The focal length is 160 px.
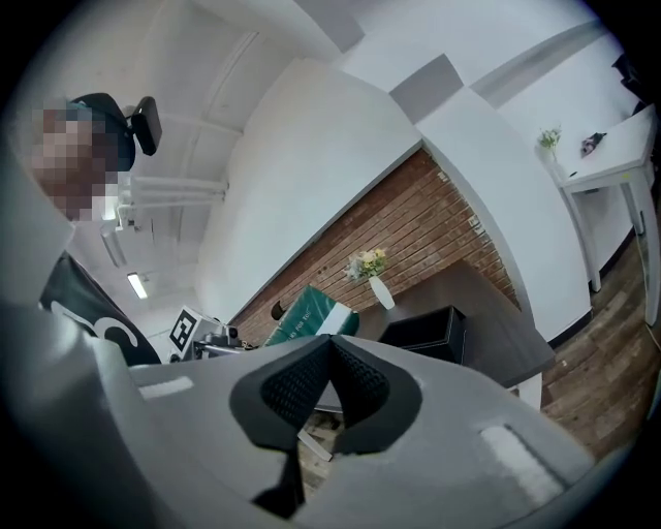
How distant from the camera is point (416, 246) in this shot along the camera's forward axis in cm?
86.8

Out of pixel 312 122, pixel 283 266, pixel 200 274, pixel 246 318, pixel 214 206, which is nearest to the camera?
pixel 312 122

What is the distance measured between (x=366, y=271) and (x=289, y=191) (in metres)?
0.85

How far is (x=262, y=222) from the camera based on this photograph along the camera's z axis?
1384 millimetres

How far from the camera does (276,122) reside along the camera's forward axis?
3.571ft

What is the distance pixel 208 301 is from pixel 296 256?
3397mm

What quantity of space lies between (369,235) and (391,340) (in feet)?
2.41

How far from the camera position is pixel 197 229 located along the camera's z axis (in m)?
2.31

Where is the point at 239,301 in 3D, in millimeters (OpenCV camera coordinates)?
(-1318, 557, 2016)

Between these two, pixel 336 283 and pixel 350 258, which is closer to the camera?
pixel 350 258

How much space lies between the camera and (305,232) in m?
1.14

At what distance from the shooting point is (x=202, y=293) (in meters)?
3.33

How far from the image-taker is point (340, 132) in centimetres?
83.2

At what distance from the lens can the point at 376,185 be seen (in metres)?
0.92

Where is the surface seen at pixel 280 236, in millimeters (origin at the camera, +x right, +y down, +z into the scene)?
(-433, -224, 1286)

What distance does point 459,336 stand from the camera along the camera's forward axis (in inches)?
10.65

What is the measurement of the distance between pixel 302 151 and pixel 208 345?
126.5cm

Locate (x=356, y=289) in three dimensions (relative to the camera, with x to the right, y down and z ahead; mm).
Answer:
(192, 205, 1145)

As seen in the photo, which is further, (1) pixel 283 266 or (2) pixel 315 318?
(1) pixel 283 266

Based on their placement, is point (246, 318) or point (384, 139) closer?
point (384, 139)

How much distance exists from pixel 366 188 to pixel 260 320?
83.63 inches

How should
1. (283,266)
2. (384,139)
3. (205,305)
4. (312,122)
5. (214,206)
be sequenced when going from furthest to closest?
1. (205,305)
2. (214,206)
3. (283,266)
4. (312,122)
5. (384,139)

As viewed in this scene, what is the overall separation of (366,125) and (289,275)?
136.5cm
